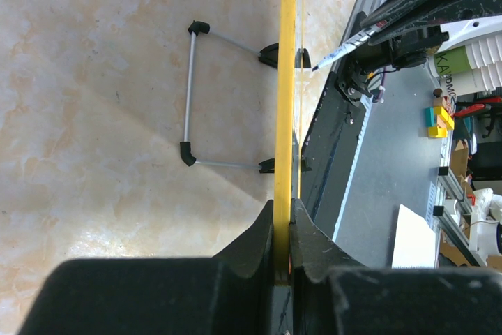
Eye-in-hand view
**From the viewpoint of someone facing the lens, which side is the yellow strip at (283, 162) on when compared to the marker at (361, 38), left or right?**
Right

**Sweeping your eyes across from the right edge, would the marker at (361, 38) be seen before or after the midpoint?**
Before

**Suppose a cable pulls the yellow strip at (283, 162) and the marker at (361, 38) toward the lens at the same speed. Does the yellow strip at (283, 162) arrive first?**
Yes

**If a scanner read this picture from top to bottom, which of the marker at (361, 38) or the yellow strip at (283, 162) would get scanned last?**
The yellow strip

